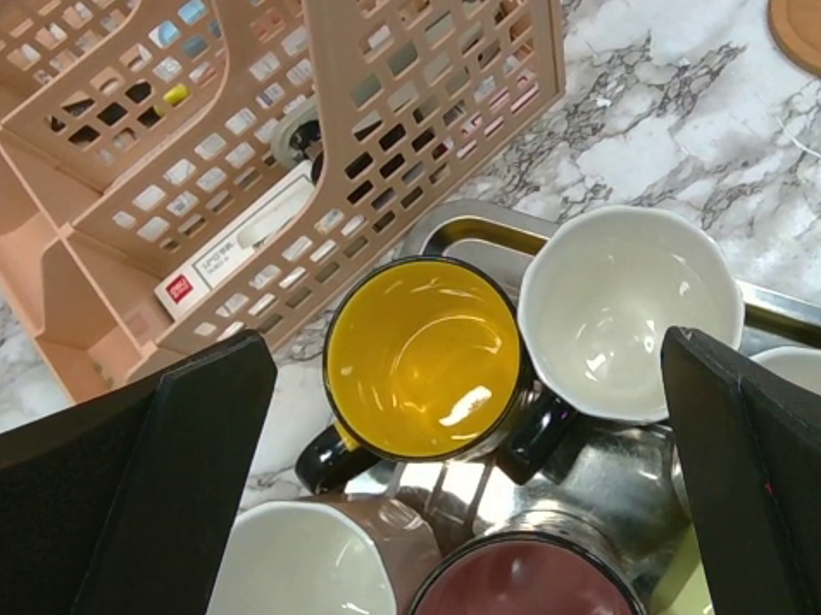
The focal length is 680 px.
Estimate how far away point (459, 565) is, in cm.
23.0
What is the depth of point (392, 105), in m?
0.30
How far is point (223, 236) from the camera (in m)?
0.37
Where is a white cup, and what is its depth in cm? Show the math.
Position in the image: (623, 273)
Edges: (549, 384), (705, 233)
Size in pixels = √((705 - 549)² + (384 - 233)²) = 217 px
Physical size ≈ 8.2 cm
Depth = focal length · physical size / size in pixels = 680 · 8.2 / 217 = 25.7 cm
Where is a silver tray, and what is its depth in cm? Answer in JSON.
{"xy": [607, 476], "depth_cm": 34.2}
